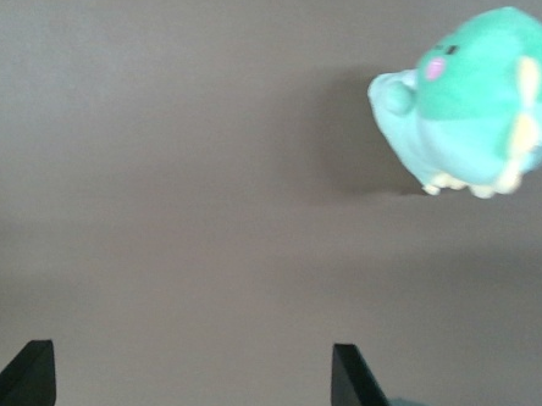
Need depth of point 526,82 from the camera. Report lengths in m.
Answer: Approximately 0.318 m.
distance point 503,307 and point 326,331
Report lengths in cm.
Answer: Approximately 19.4 cm.
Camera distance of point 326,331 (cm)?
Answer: Approximately 54.7 cm.
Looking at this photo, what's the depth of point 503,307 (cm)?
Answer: Approximately 54.4 cm.
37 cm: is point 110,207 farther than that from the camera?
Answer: Yep.
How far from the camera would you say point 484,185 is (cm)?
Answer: Approximately 37.1 cm.
